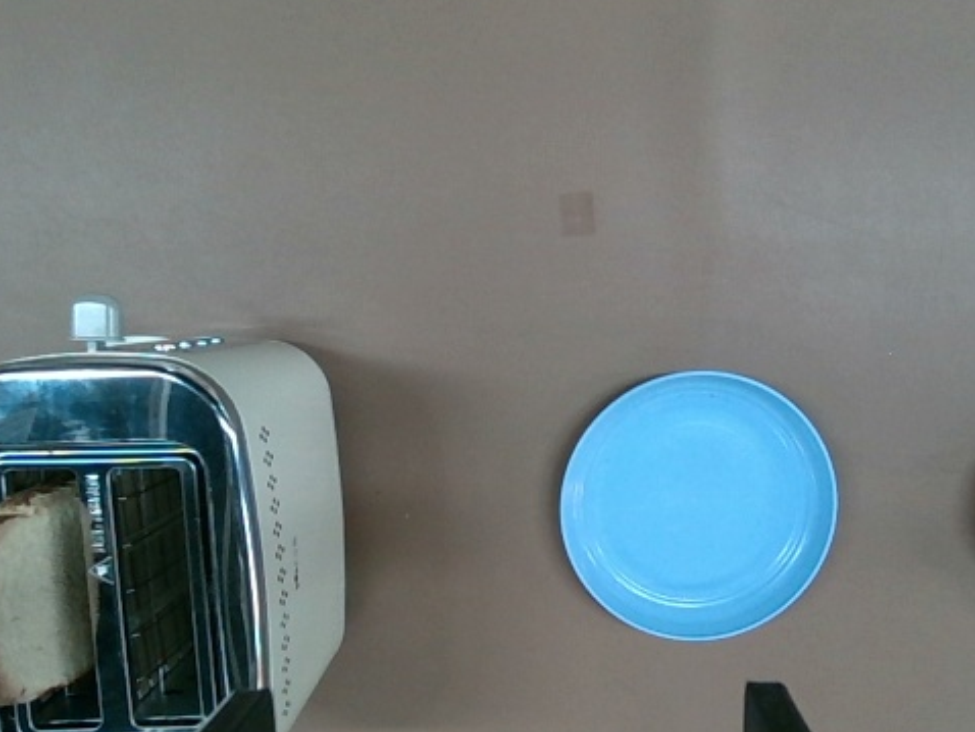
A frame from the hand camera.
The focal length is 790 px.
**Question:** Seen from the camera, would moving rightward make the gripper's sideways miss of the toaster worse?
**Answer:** yes

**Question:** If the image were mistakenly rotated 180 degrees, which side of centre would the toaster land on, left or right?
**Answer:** right

